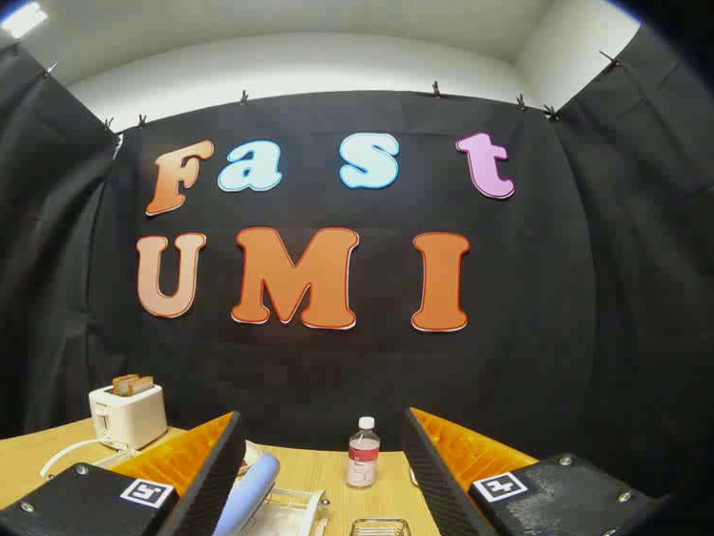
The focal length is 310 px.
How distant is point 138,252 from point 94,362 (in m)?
0.513

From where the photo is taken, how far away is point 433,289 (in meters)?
0.804

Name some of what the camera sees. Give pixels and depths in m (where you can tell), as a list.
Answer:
- pale blue plate [247, 508]
- upright clear bottle [363, 455]
- cream toaster [128, 414]: 0.464 m
- wooden table [15, 469]

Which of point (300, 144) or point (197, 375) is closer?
point (197, 375)

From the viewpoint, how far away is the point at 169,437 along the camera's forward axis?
59.2 centimetres

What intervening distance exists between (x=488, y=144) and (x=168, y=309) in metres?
1.196

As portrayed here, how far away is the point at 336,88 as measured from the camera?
110.0 cm

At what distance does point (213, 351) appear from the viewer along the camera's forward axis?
790mm

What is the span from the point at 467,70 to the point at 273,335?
1.623 meters

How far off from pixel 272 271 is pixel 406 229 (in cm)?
38.7

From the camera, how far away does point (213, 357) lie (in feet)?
2.578

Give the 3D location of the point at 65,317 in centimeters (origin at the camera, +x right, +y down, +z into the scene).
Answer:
(-102.8, 18.5, 73.4)

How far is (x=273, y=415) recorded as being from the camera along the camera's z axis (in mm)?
743

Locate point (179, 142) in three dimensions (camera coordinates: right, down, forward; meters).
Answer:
(-0.652, -0.565, 0.964)

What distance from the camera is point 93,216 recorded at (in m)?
0.875

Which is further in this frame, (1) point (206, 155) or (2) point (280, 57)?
(2) point (280, 57)

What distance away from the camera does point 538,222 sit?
2.753ft
